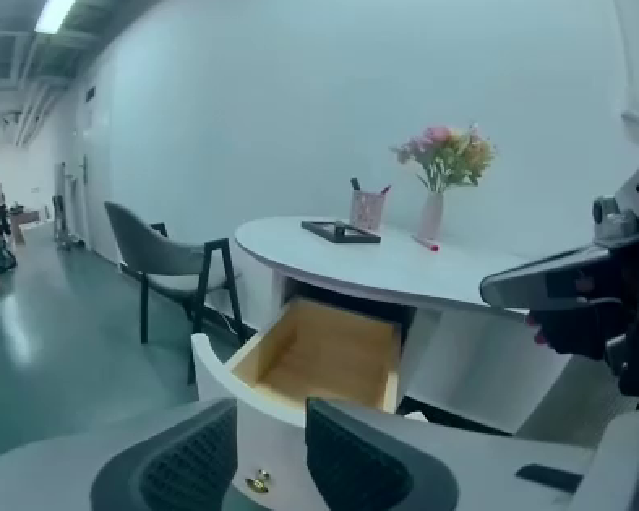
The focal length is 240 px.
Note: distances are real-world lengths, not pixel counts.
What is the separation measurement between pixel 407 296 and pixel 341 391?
236 mm

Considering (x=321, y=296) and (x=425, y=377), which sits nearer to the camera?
(x=321, y=296)

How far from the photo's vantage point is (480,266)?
1.596ft

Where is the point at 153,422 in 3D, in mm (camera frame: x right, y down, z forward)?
(-56, 59, 62)

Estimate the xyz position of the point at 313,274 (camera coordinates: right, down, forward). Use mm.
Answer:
(-7, 24, 306)

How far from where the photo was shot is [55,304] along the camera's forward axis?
1202 mm

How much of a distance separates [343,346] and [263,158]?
0.887 metres

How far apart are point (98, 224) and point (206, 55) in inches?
90.04

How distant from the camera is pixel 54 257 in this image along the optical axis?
78.44 inches

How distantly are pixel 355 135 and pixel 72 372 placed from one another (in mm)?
1680

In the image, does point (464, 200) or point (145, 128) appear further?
point (145, 128)

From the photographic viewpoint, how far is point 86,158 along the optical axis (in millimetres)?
1995

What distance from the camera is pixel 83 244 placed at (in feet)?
8.106

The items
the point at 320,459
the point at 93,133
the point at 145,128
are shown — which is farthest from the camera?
the point at 93,133

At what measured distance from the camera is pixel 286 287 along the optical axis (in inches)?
19.44

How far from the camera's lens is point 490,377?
77.3cm

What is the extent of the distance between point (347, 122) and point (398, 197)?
33.0 cm

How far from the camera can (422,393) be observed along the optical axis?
89.0cm

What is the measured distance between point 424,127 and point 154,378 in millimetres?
1505

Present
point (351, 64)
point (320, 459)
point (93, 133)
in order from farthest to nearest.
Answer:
point (93, 133)
point (351, 64)
point (320, 459)

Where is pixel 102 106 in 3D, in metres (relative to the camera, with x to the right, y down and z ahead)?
(-2.017, -1.551, 1.652)

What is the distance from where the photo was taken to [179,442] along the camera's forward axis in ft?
0.184

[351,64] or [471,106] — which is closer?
[471,106]
